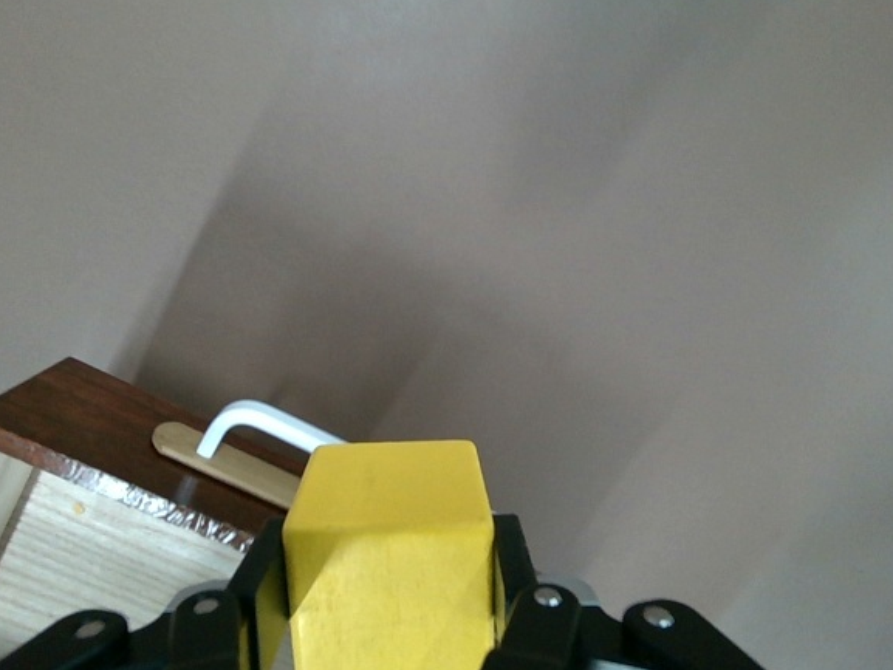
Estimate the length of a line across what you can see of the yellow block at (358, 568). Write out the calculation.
Physical size: about 4.7 cm
Edges: (287, 568), (491, 568)
Apparent size = 491 - 287 = 204 px
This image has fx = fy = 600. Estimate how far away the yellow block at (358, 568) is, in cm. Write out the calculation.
Depth = focal length * physical size / apparent size = 600 * 4.7 / 204 = 13.8 cm
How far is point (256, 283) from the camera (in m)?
0.394
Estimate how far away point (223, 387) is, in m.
0.411
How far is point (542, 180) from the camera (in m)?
0.389
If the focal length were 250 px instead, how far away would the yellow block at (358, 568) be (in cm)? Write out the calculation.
Depth = focal length * physical size / apparent size = 250 * 4.7 / 204 = 5.8 cm
